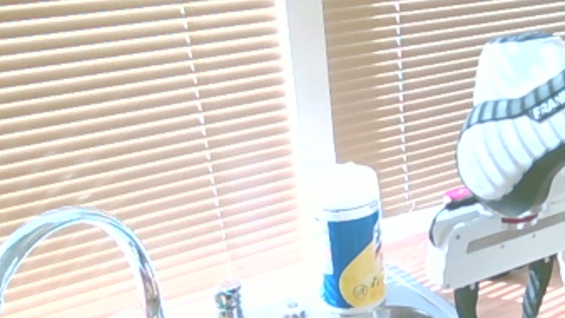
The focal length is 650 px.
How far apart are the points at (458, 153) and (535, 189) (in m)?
0.08
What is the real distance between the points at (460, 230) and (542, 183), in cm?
16.6
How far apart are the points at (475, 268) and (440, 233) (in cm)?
6.1
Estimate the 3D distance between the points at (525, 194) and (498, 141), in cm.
4.8
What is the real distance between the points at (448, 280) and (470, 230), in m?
0.06
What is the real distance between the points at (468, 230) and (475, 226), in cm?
0.9
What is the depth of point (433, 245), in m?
0.69
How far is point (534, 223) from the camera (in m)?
0.72
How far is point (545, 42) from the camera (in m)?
0.61
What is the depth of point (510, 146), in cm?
51.4
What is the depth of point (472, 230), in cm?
67.9
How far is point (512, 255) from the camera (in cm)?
72.3
